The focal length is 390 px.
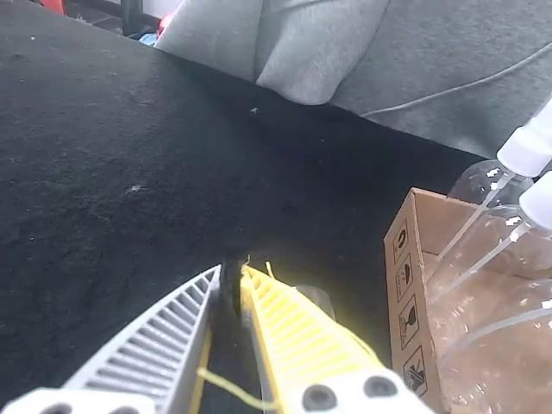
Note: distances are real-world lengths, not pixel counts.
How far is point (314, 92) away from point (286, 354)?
353 millimetres

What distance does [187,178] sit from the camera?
1.037ft

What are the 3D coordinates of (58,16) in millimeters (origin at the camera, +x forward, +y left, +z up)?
(474, 252, 225)

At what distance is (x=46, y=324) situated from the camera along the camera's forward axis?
211 millimetres

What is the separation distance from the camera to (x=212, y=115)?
39.1 cm

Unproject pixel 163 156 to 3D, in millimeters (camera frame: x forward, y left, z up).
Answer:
(330, 87, 39)

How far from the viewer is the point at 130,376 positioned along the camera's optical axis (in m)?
0.083

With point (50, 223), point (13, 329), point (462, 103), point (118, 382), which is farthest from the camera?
point (462, 103)

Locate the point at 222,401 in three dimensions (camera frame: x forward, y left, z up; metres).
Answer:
(0.201, 0.023, -0.102)

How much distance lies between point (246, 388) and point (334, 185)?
0.637 feet

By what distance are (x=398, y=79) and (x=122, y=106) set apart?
0.271 meters

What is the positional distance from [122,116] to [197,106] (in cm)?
7.5

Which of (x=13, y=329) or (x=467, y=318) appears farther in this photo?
(x=467, y=318)

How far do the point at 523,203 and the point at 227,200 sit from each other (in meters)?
0.195

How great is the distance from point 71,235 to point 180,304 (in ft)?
0.582

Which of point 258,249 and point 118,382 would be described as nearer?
point 118,382

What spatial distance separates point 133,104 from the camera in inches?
14.77

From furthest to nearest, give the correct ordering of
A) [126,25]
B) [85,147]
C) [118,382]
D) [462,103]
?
[126,25] > [462,103] > [85,147] > [118,382]

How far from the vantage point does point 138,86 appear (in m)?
0.400

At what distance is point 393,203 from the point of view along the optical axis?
1.143 ft

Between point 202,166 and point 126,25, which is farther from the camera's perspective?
point 126,25

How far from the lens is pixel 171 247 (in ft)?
0.867

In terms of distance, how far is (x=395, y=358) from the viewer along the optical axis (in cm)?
23.3
